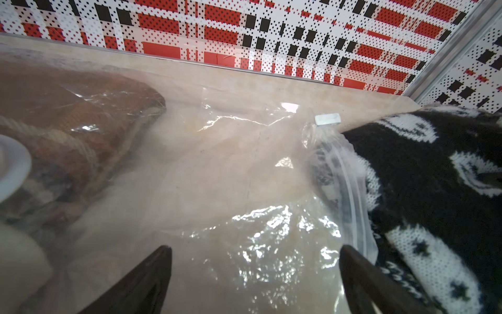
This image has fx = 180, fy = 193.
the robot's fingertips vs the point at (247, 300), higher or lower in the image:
Higher
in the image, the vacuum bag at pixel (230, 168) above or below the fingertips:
Above
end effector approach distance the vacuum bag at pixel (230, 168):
10.5 centimetres
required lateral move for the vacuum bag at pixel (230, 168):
Left
